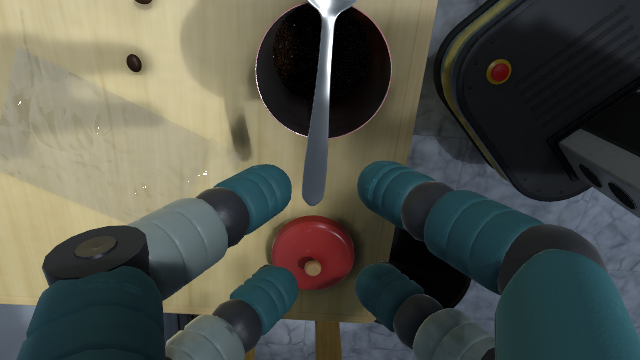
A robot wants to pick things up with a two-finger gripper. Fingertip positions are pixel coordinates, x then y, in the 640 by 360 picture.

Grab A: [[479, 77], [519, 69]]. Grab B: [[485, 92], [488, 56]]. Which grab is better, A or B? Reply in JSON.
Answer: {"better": "A", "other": "slips"}

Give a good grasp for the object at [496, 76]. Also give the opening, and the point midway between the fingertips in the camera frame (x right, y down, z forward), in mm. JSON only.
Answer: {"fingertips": [[491, 86], [507, 57]], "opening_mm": 59, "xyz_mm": [344, -206, 750]}

